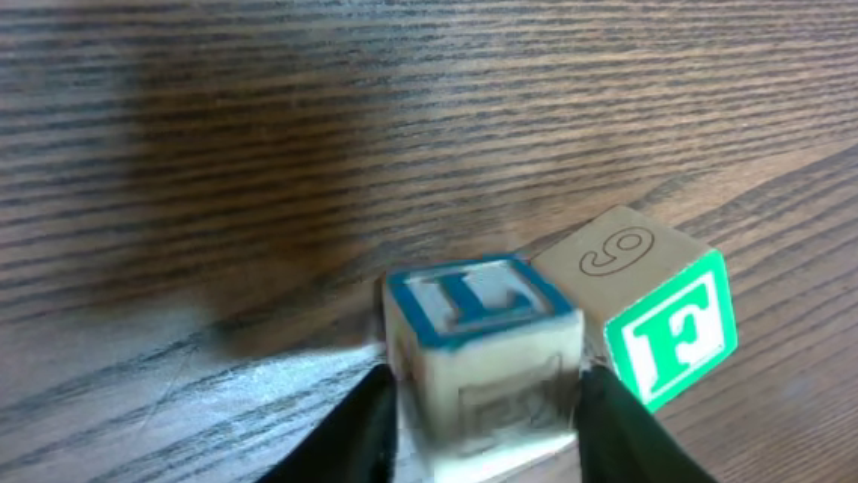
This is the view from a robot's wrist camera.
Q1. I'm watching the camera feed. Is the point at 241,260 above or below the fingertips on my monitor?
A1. Above

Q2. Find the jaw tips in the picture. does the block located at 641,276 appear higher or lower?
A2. Higher

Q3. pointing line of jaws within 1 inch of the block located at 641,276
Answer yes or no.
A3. No

